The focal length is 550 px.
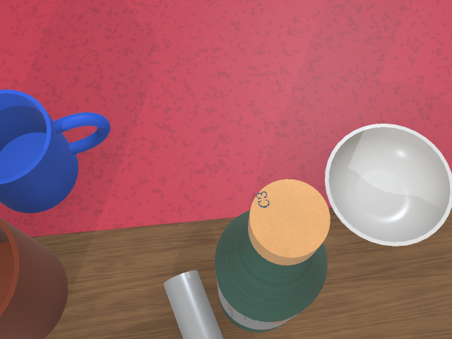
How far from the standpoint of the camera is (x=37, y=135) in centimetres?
46.0

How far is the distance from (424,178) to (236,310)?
0.22 metres

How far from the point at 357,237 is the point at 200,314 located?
139 mm

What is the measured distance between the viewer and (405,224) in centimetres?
43.1

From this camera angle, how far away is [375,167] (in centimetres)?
45.0

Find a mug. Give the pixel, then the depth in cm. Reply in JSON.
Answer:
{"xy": [27, 145], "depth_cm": 45.7}

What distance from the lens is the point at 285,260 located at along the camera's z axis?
0.677 ft

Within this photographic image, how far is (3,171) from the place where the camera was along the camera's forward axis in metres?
0.45

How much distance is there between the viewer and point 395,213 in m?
0.44

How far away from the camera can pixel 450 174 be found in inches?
16.55

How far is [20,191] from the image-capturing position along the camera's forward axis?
39.1 centimetres

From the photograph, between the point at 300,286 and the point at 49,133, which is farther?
the point at 49,133

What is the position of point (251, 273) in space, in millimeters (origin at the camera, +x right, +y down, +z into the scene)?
(12, 48, 255)

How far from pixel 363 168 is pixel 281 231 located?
0.27 m

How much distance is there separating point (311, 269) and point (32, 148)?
28.8cm

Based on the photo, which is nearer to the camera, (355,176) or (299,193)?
(299,193)

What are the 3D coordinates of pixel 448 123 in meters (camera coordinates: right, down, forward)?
(0.189, -0.039, 0.467)
